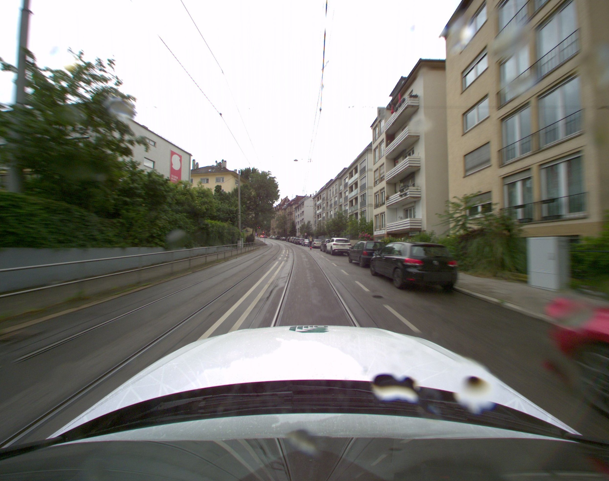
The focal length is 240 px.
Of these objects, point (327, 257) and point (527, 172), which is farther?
point (327, 257)

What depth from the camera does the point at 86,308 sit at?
5.31 metres

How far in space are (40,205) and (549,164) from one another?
18.1 metres

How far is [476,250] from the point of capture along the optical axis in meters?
9.62

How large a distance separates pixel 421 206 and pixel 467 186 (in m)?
5.54

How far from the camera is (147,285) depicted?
7.54 meters

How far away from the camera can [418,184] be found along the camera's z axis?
21.2m

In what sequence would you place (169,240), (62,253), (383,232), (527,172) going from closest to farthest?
(62,253) → (527,172) → (169,240) → (383,232)

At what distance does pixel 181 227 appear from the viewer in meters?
15.5

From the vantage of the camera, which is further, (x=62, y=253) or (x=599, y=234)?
(x=62, y=253)

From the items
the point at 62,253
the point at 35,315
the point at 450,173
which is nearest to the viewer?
the point at 35,315

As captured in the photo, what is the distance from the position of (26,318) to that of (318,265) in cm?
1003

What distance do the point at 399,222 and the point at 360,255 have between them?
11.6 meters

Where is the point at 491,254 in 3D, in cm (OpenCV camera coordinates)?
(724, 55, 915)

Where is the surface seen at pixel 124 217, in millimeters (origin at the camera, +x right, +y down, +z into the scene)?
(-8088, -1022, 10683)

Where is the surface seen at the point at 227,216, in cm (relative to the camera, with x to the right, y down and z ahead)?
(-889, -270, 2739)

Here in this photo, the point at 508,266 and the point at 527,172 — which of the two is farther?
the point at 527,172

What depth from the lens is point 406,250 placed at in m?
7.25

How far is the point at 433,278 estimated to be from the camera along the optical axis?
681cm

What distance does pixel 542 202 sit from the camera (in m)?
9.46

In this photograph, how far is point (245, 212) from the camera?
5119 centimetres

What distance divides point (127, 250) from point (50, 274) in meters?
3.30

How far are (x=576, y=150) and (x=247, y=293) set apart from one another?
12.2m
